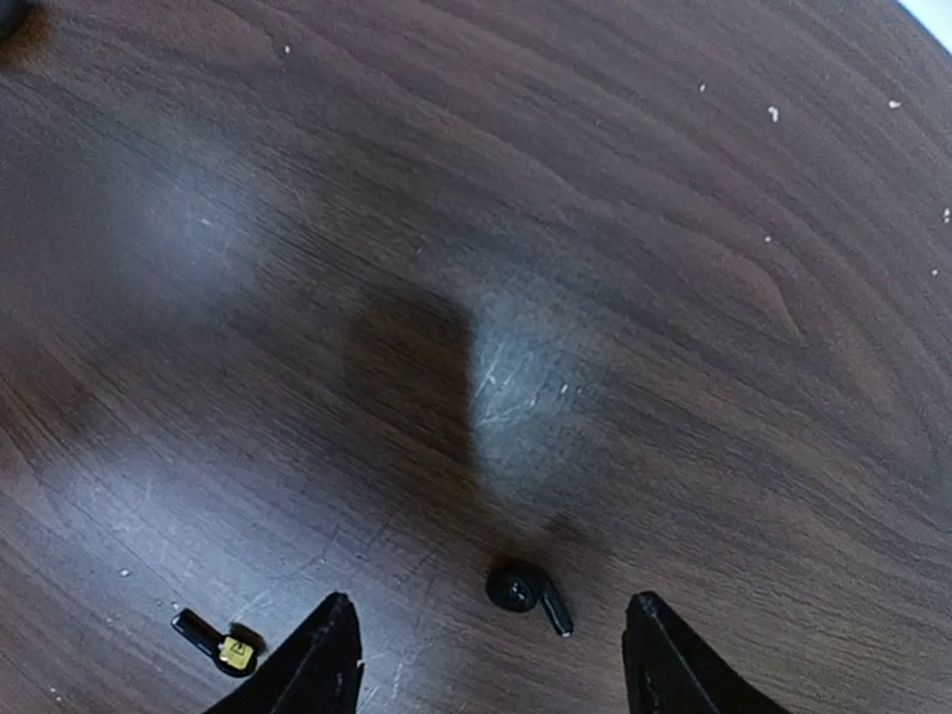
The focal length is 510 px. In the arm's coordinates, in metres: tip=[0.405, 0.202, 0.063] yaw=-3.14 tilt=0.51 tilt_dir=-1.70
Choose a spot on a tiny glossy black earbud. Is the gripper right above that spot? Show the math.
Tiny glossy black earbud: pixel (516, 586)
Spot straight below the gripper: (478, 551)
Gap right in the picture ≈ 0.010 m
Gap up in the picture ≈ -0.008 m
Picture right, in the arm's axes = (cos(yaw), sin(yaw)) = (cos(-3.14), sin(-3.14)) = (-1.000, -0.002)
Picture up, in the arm's axes = (-sin(yaw), cos(yaw)) = (0.002, -1.000)
Move = gap right · picture right + gap up · picture up = 0.010 · (-1.000, -0.002) + (-0.008) · (0.002, -1.000) = (-0.010, 0.008) m
Goal = tip + move = (0.405, 0.202) + (-0.010, 0.008) = (0.395, 0.210) m
Distance to move = √((-0.010)² + 0.008²) = 0.013 m
Lined up (within 0.02 m)? 0.013 < 0.02, so yes
